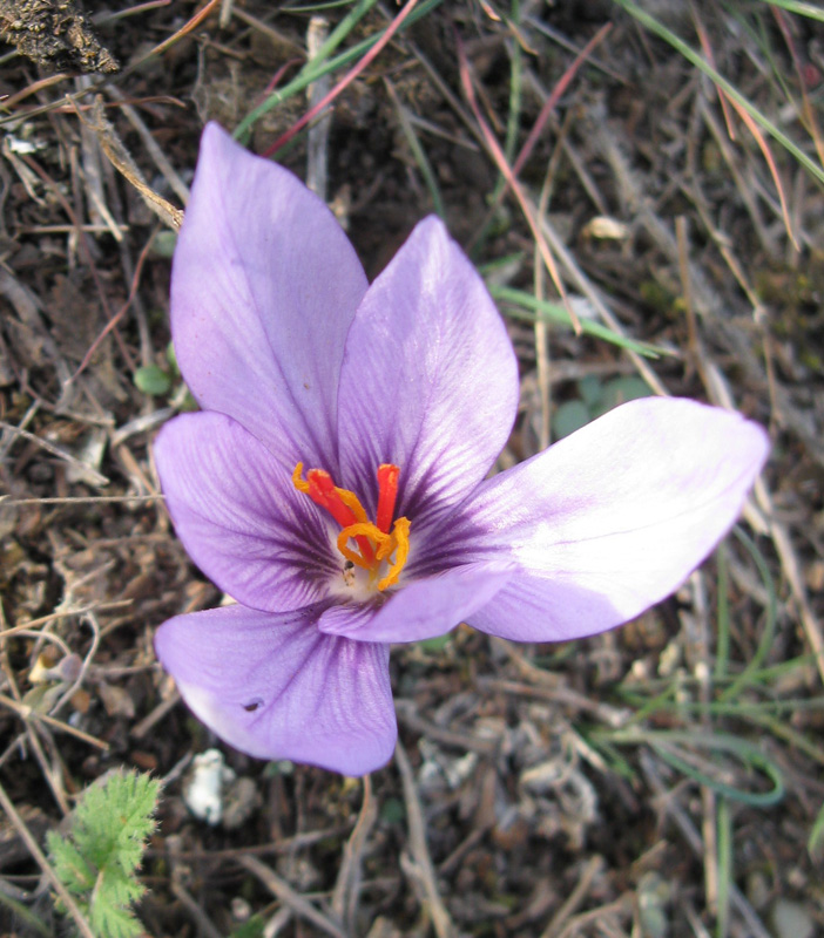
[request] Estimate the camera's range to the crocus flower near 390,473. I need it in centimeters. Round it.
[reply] The z-distance from the camera to the crocus flower near 390,473 is 14 centimeters.
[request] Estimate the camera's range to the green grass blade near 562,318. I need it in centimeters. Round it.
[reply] The z-distance from the camera to the green grass blade near 562,318 is 17 centimeters.
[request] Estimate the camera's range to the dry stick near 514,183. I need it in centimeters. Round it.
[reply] The z-distance from the camera to the dry stick near 514,183 is 17 centimeters.
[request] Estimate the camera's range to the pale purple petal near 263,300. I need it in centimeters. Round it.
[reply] The z-distance from the camera to the pale purple petal near 263,300 is 13 centimeters.
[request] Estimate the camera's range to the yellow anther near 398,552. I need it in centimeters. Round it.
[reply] The z-distance from the camera to the yellow anther near 398,552 is 14 centimeters.
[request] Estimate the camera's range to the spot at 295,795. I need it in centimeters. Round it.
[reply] The z-distance from the camera to the spot at 295,795 is 16 centimeters.
